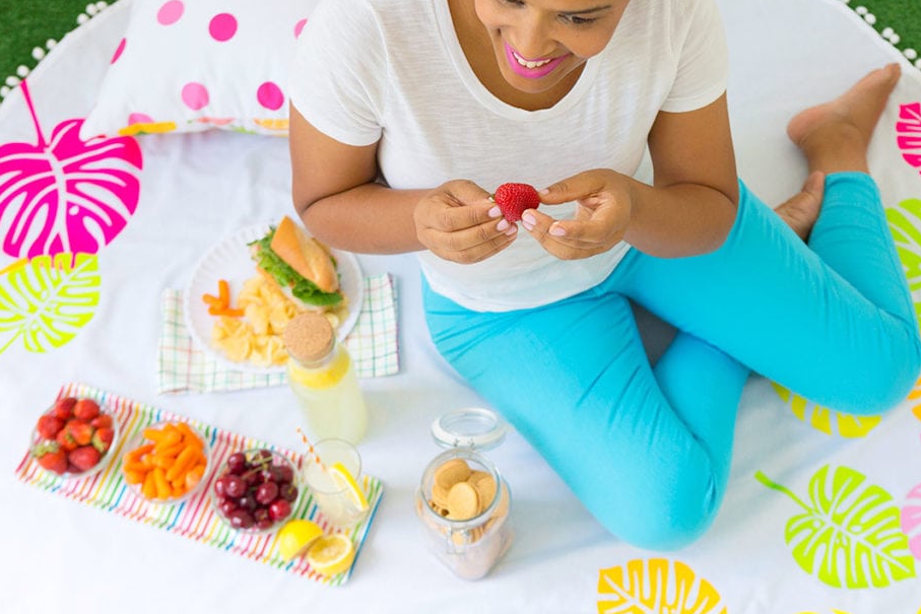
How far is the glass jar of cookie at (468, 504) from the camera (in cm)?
113.1
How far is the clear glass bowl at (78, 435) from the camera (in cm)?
126.4
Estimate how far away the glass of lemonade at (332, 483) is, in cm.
122.2
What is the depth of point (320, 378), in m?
1.180
